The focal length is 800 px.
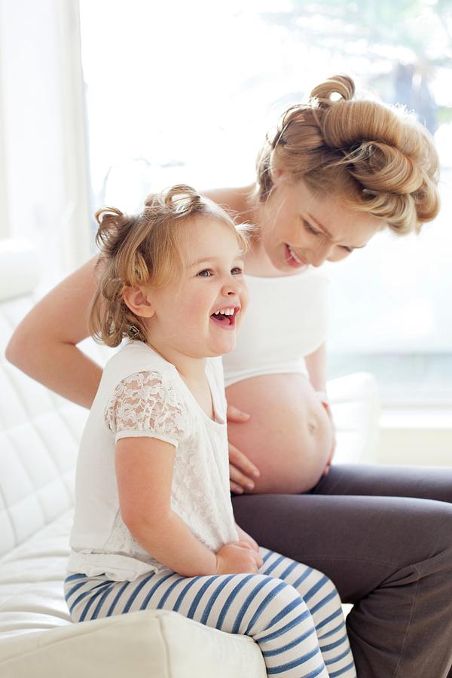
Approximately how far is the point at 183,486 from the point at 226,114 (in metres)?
2.03

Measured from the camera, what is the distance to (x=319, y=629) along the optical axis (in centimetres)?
108

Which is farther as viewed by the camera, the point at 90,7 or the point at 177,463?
the point at 90,7

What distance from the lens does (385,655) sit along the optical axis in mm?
1096

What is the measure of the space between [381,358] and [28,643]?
7.58ft

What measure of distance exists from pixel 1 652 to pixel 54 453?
29.8 inches

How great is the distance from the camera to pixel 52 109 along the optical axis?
2.70 m

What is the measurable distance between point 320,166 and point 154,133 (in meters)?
1.71

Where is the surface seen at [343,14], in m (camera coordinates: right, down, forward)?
(0.41, -1.12, 2.74)

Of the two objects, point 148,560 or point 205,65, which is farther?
point 205,65

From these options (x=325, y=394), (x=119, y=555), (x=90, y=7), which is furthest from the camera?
(x=90, y=7)

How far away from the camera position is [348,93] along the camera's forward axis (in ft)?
4.18

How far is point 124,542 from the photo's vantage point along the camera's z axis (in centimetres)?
102

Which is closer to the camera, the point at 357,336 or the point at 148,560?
the point at 148,560

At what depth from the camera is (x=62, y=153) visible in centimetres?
279

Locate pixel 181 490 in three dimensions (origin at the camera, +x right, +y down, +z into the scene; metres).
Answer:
(-0.06, 0.20, 1.05)

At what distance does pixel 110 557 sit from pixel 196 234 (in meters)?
0.43

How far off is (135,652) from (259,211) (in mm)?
754

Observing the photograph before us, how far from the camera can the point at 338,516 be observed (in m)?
1.17

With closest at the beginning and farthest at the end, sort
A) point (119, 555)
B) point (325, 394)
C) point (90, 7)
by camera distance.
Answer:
point (119, 555), point (325, 394), point (90, 7)

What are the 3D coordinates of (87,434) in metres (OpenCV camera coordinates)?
(-0.18, 0.13, 1.05)

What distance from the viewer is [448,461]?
2779 mm

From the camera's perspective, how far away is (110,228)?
108cm
